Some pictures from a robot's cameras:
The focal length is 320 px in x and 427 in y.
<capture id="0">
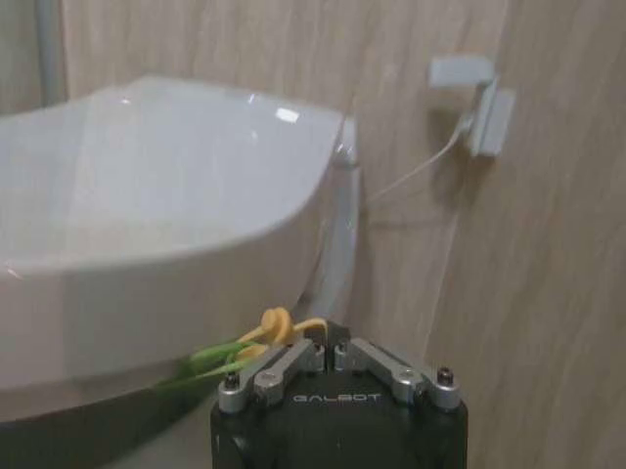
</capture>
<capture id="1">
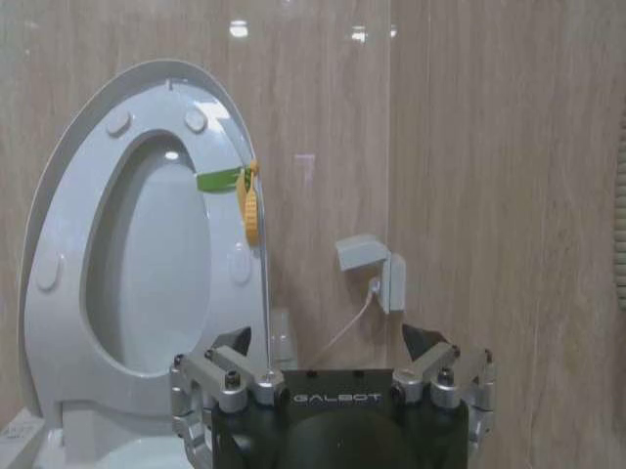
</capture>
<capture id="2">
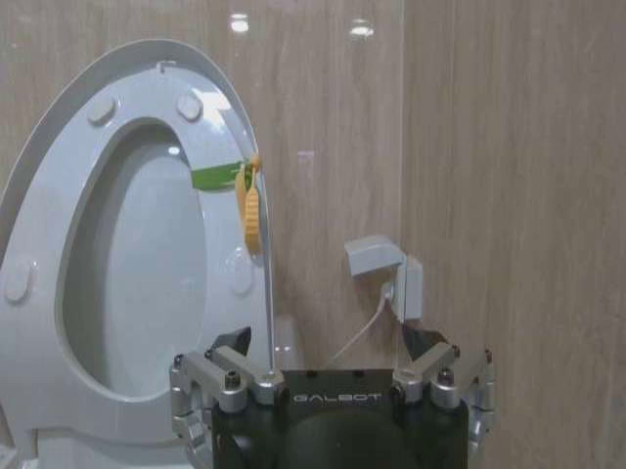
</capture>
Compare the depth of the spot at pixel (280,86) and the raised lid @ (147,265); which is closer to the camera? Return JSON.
{"result": "raised lid @ (147,265)"}
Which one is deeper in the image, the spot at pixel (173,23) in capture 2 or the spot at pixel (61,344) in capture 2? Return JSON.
{"result": "spot at pixel (173,23) in capture 2"}
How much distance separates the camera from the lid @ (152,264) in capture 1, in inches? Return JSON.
{"result_in": 21.9}
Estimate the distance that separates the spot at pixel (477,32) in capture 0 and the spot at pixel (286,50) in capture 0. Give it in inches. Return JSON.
{"result_in": 16.5}
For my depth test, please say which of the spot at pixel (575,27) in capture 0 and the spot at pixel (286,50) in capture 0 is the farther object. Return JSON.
{"result": "spot at pixel (286,50) in capture 0"}
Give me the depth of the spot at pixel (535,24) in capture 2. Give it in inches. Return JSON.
{"result_in": 15.6}
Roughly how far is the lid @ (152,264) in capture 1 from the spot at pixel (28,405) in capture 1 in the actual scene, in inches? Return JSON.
{"result_in": 8.8}
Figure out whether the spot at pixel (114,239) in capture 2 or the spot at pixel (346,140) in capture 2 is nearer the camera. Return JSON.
{"result": "spot at pixel (114,239) in capture 2"}
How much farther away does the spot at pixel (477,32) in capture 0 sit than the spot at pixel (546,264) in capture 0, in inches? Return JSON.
{"result_in": 8.7}
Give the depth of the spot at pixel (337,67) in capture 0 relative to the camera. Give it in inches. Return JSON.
{"result_in": 28.6}
